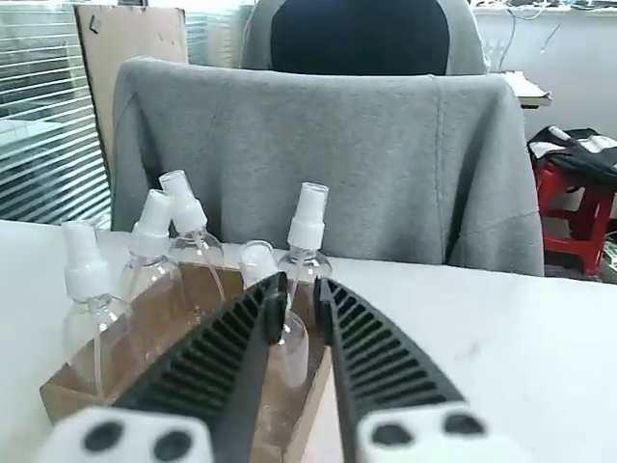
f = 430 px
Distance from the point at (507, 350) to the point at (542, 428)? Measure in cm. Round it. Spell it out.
Eight centimetres.

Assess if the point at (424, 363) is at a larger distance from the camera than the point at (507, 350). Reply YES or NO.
NO.

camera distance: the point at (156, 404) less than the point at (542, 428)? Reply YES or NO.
YES.

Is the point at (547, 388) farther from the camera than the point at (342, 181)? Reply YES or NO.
NO.

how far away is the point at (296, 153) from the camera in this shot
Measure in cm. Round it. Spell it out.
Forty-five centimetres.

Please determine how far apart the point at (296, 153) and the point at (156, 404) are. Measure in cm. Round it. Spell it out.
Thirty-eight centimetres.

